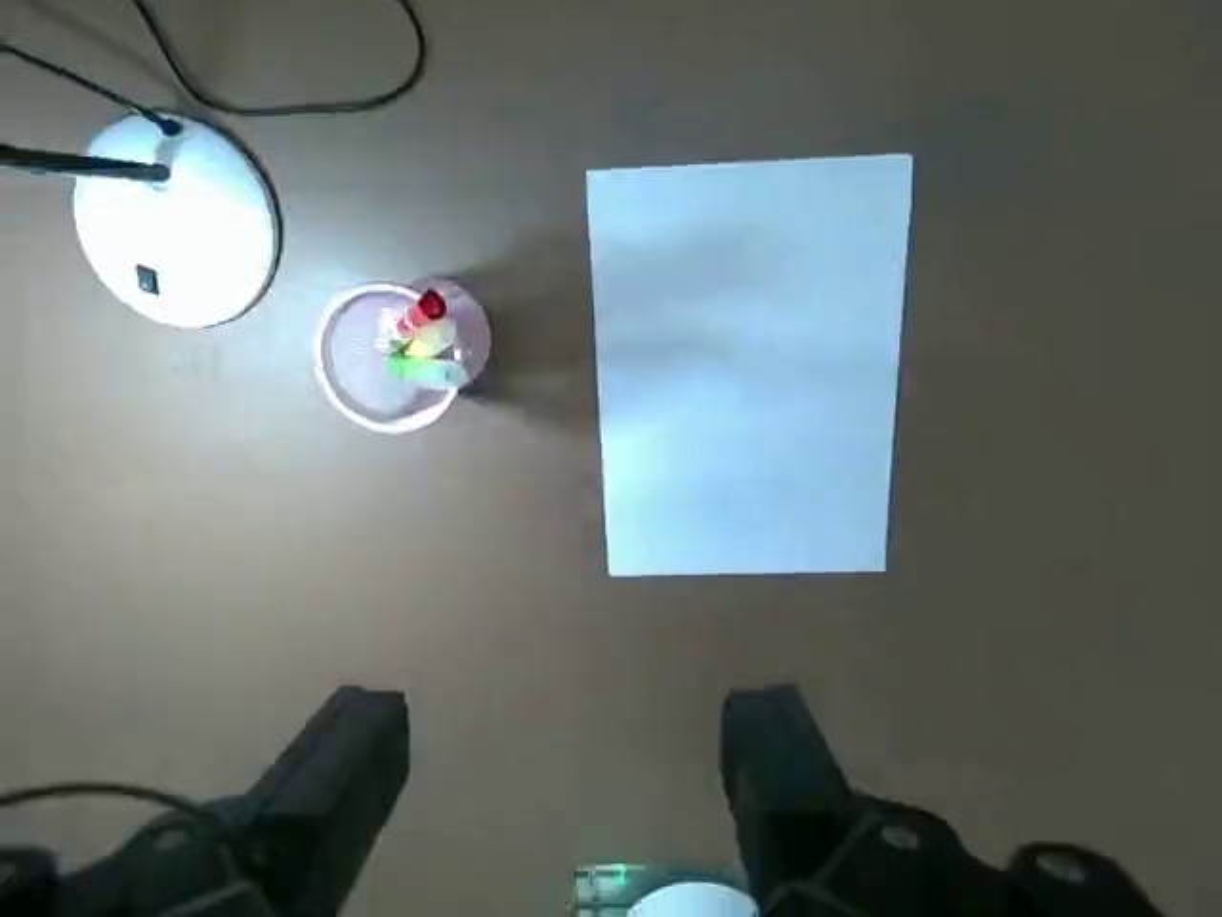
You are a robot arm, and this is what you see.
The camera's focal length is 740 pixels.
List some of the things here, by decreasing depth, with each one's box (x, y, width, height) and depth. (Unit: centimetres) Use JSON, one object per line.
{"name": "white paper sheet", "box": [586, 155, 327, 422], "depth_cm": 51.4}
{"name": "white round object", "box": [73, 115, 208, 214], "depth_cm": 49.5}
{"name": "white round object", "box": [315, 283, 143, 151], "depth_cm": 47.5}
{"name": "colorful marker", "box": [397, 288, 50, 50], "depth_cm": 39.7}

